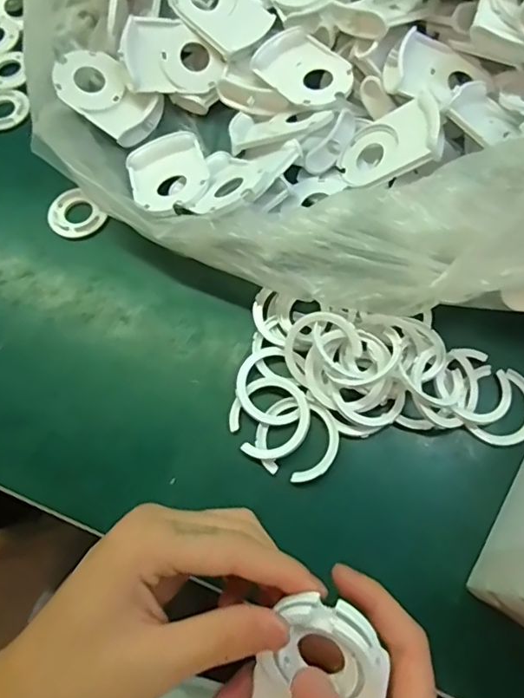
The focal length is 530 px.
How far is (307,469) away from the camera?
1.095 ft

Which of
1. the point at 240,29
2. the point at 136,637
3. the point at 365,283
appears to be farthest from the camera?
the point at 240,29

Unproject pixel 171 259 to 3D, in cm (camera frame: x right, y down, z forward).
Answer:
(-6.6, -6.7, 39.7)

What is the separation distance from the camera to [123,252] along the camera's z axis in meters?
0.405

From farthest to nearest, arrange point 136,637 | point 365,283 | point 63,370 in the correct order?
point 63,370
point 365,283
point 136,637

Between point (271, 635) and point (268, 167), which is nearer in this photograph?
point (271, 635)

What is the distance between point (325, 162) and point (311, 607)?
0.301 meters

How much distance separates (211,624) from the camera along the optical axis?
8.95 inches

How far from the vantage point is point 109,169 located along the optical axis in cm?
42.3

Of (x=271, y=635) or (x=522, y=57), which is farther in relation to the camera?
(x=522, y=57)

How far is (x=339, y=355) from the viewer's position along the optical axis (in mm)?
348

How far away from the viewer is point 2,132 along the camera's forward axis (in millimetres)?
454

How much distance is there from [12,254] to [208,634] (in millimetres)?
308

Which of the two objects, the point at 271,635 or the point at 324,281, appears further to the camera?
the point at 324,281

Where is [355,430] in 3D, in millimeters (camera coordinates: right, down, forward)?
(60, 50, 337)

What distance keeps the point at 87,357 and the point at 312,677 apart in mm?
242

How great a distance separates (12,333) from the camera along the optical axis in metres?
0.386

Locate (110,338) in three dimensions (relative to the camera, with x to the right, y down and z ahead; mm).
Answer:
(-103, -9, 380)

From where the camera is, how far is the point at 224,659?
0.227m

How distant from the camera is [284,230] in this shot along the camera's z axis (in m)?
0.321

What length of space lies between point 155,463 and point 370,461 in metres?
0.133

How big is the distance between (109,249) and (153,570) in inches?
9.90

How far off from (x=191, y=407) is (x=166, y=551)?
0.136 m
